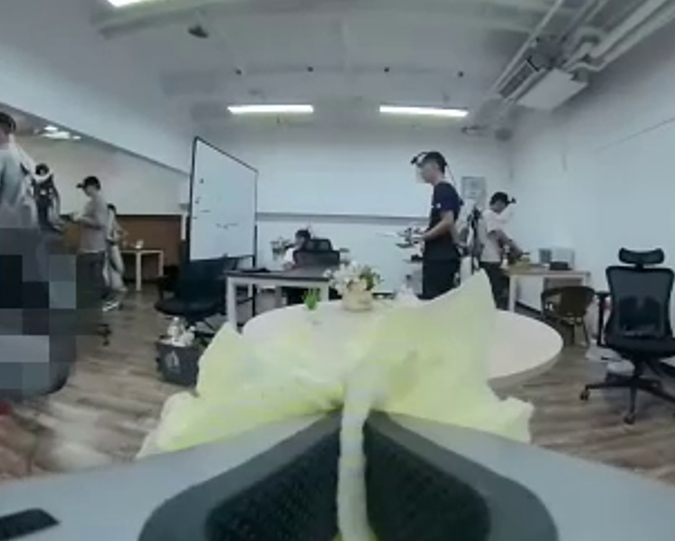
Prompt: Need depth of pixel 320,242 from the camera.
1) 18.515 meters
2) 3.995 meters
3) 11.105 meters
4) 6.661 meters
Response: 2

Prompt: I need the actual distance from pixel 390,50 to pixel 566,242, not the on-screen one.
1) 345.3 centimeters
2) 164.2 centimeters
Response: 1

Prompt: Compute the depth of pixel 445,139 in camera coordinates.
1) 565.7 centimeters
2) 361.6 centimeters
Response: 1

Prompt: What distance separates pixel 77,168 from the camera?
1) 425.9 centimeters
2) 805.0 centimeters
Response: 1

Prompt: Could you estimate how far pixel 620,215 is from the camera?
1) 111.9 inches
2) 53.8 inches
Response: 1

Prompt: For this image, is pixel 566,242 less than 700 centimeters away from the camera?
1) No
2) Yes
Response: 2

